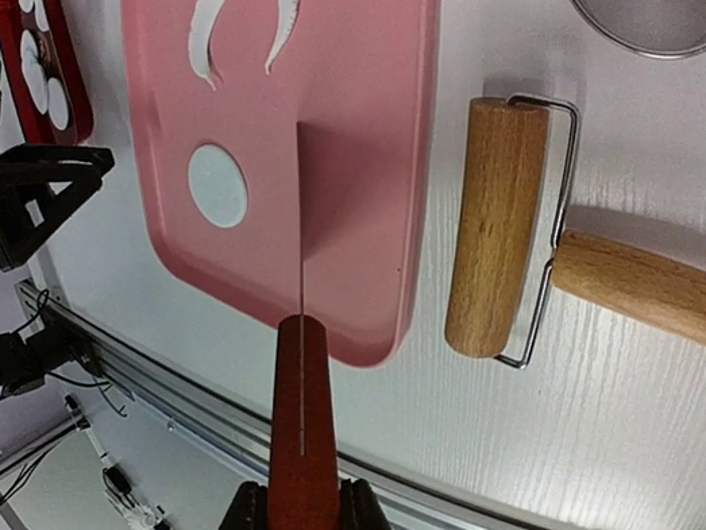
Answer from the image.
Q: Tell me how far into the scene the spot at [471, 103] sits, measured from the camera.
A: ~15.8 cm
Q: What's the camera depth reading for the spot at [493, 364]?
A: ~22.3 cm
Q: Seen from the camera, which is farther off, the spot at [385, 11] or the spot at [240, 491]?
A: the spot at [385, 11]
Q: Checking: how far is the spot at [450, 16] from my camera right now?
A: ~16.6 cm
